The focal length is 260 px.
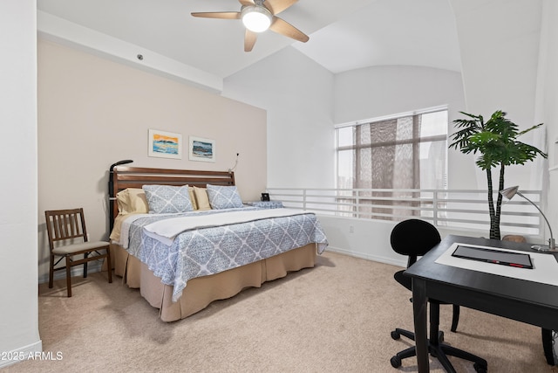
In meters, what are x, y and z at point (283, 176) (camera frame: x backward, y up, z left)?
(-5.80, 0.23, -0.11)

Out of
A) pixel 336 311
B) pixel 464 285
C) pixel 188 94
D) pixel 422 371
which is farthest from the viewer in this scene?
pixel 188 94

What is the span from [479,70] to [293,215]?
292 centimetres

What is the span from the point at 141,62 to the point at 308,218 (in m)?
3.11

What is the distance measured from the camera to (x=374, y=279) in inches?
119

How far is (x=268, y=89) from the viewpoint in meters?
5.53

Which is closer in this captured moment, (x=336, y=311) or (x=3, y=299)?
(x=3, y=299)

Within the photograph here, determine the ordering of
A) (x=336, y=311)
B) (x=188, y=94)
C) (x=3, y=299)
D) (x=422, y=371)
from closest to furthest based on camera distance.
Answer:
(x=422, y=371)
(x=3, y=299)
(x=336, y=311)
(x=188, y=94)

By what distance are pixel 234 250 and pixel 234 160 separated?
2.69 meters

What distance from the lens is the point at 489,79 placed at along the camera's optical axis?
3199mm

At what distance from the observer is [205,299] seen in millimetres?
2322

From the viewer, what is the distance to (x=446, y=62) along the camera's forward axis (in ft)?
16.3

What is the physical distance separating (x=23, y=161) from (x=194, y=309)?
5.34ft

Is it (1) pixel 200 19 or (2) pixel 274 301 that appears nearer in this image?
(2) pixel 274 301

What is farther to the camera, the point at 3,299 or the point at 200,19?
the point at 200,19

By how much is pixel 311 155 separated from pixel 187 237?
4.80 m

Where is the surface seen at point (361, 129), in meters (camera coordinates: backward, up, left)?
(-6.71, 1.47, -2.13)

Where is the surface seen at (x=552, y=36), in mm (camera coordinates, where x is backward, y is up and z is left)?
(-2240, 1295, -2360)

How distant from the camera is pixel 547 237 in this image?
2.49m

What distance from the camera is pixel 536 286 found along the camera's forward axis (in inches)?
40.2

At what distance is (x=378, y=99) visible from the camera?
20.7 feet

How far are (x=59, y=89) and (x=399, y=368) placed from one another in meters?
4.27

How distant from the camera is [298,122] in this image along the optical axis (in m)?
6.18
